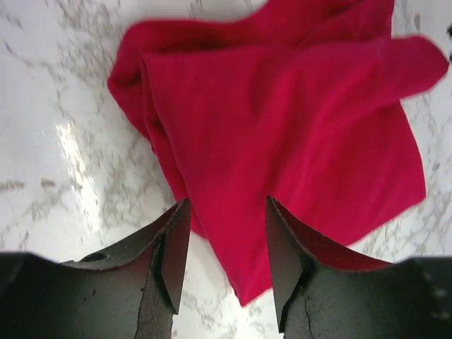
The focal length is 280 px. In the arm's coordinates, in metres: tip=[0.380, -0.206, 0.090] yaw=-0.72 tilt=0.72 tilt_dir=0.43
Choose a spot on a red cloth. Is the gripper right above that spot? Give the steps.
Red cloth: pixel (275, 102)
Where the gripper would land: (206, 184)
Gap right in the image ≈ 0.047 m
Gap up in the image ≈ 0.054 m
Image right, in the arm's axes = (cos(yaw), sin(yaw)) = (cos(-0.72), sin(-0.72)) = (0.752, -0.659)
Image up, in the arm's axes = (-sin(yaw), cos(yaw)) = (0.659, 0.752)
Move = gap right × image right + gap up × image up = 0.047 × (0.752, -0.659) + 0.054 × (0.659, 0.752) = (0.071, 0.010) m
Target = tip + move = (0.380, -0.206) + (0.071, 0.010) = (0.451, -0.196) m
Length of the move = √(0.071² + 0.010²) = 0.072 m
Lined up (within 0.02 m)? 0.072 ≥ 0.02, so no
